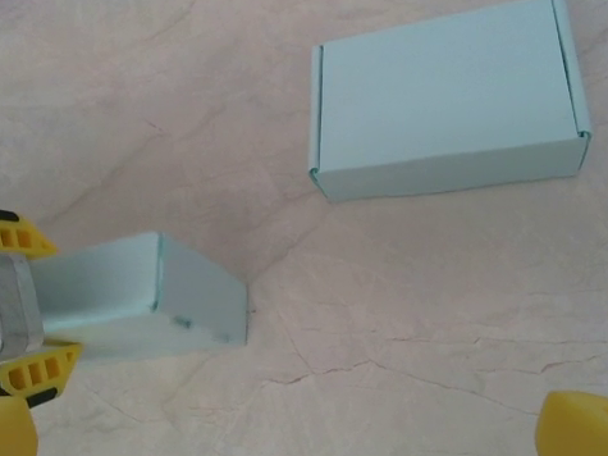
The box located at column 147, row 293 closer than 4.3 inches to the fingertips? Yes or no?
No.
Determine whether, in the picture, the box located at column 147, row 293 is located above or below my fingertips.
Above.
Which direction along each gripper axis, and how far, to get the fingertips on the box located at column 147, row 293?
Left: 2.5 inches / down: 2.4 inches / forward: 5.3 inches.
